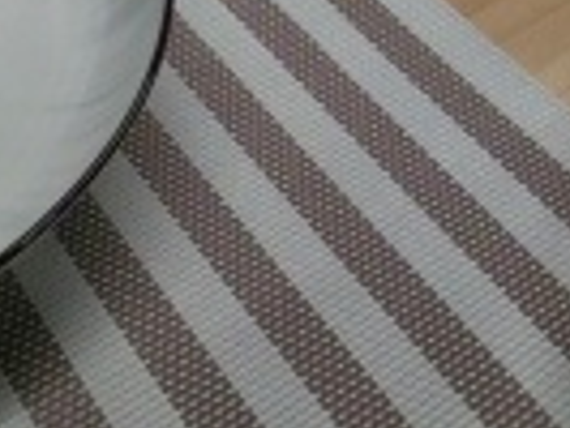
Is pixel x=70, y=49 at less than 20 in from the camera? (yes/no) Yes.
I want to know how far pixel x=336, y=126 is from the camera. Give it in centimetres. 21.2
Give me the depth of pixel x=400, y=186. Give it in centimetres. 20.6
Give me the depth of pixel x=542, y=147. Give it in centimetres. 21.6
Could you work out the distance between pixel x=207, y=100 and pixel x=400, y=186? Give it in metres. 0.047
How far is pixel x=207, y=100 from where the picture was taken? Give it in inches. 8.3
